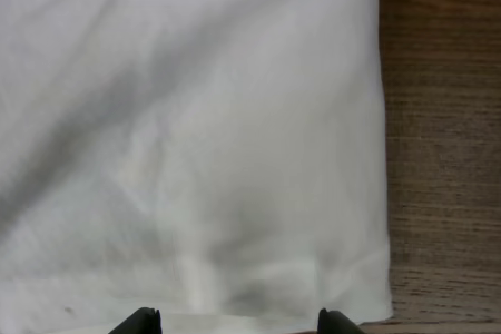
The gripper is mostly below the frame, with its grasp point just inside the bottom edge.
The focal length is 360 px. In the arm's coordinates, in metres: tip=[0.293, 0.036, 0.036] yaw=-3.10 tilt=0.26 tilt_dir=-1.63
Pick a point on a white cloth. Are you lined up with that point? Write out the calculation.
White cloth: pixel (135, 135)
Spot straight below the gripper: (236, 261)
Gap right in the picture ≈ -0.037 m
Gap up in the picture ≈ 0.049 m
Picture right, in the arm's axes = (cos(yaw), sin(yaw)) = (cos(-3.10), sin(-3.10)) = (-0.999, -0.042)
Picture up, in the arm's axes = (-sin(yaw), cos(yaw)) = (0.042, -0.999)
Move = gap right × picture right + gap up × picture up = -0.037 × (-0.999, -0.042) + 0.049 × (0.042, -0.999) = (0.039, -0.047) m
New position = tip + move = (0.293, 0.036) + (0.039, -0.047) = (0.332, -0.011) m
Length of the move = √(0.039² + (-0.047)²) = 0.061 m
Lined up (within 0.02 m)? 0.061 ≥ 0.02, so no
